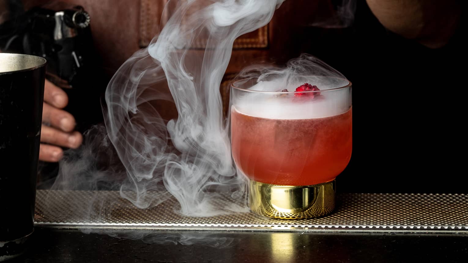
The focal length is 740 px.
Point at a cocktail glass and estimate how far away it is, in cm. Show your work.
Position in the image: (291, 143)
Edge pixels: (289, 217), (292, 82)
Size in the image = √((292 − 289)² + (217 − 82)²) = 135 px
Physical size ≈ 9.6 cm
Depth = focal length × physical size / size in the image = 740 × 9.6 / 135 = 52.6 cm
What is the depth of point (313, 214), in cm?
53.7
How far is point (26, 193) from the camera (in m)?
0.48
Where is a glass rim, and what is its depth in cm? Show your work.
Position in the image: (289, 92)
Edge pixels: (231, 86), (351, 85)
Size in the image = √((351 − 231)² + (86 − 85)²) = 120 px
Physical size ≈ 8.8 cm
Depth = focal length × physical size / size in the image = 740 × 8.8 / 120 = 54.3 cm
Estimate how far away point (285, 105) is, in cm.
51.3
